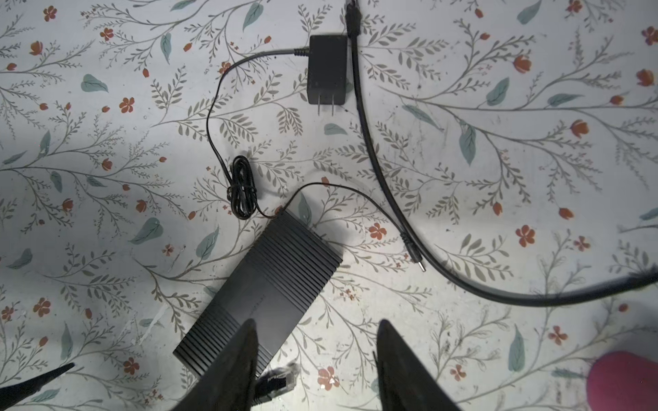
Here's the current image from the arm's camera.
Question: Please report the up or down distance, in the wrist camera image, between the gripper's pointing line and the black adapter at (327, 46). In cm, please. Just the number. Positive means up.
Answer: 11.0

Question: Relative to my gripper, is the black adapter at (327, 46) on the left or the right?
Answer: right

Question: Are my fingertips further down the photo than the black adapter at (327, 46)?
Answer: yes

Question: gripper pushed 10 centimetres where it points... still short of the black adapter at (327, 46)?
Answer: yes

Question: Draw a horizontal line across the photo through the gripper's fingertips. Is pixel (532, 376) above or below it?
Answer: below

